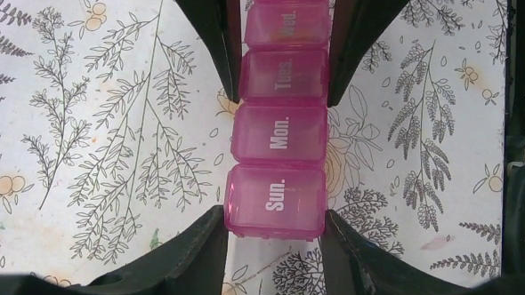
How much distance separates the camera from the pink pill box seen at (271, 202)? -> 0.134 meters
